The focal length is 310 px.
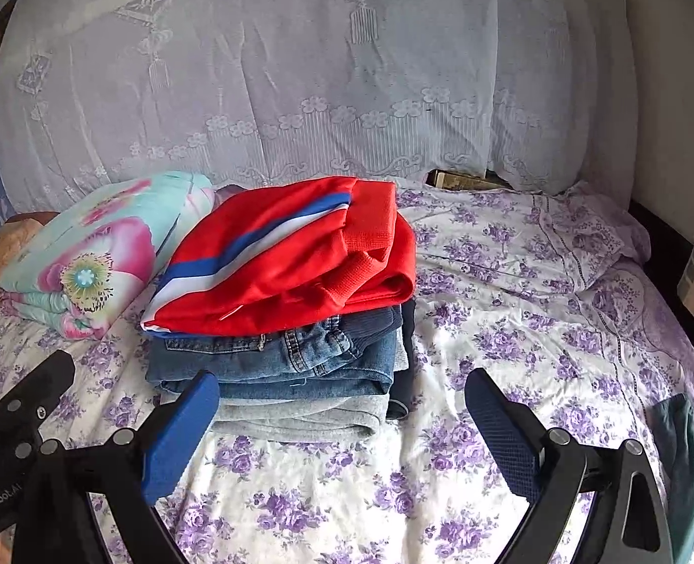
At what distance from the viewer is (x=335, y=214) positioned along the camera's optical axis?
0.229 metres

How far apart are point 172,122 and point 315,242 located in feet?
1.905

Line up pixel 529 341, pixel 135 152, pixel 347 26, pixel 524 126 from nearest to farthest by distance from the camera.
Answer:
pixel 529 341
pixel 347 26
pixel 524 126
pixel 135 152

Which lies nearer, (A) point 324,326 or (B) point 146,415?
(A) point 324,326

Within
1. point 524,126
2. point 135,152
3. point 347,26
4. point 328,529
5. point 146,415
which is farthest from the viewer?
point 135,152

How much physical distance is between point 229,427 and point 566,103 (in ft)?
2.535

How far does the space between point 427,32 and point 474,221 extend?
36.1 cm

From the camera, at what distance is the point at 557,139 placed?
1.531 ft

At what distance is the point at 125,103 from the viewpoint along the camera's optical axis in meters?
0.483

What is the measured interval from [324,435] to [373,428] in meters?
0.048

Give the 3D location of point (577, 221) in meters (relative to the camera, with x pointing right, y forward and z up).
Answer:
(0.465, 0.484, 0.123)

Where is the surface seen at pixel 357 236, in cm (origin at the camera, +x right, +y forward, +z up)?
(0.7, 20.8, 3.1)

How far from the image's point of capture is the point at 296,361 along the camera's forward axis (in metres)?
0.209

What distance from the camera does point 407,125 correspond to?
49.2cm

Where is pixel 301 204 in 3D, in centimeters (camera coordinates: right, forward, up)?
(-3.9, 25.4, 6.6)

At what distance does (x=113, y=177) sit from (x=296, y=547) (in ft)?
2.859

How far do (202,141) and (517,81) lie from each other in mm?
654

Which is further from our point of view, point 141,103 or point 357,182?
point 141,103

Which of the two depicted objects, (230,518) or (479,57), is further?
(479,57)

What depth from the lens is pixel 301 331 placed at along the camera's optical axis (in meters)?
0.220

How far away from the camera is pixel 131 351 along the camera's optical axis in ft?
1.109

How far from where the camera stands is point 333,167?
574 mm

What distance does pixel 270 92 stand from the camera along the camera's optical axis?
1.664 feet
